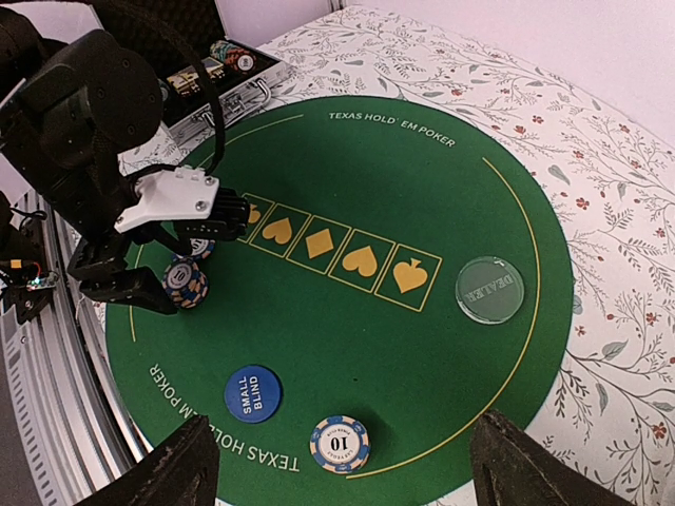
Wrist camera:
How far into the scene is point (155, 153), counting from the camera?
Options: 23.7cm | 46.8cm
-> 46.8cm
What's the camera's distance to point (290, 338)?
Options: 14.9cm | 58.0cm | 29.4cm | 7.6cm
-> 29.4cm
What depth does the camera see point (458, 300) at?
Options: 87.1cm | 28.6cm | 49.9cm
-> 28.6cm
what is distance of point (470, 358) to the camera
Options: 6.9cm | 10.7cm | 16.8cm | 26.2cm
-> 26.2cm
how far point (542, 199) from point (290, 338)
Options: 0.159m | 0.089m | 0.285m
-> 0.285m
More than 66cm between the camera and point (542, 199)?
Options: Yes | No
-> No
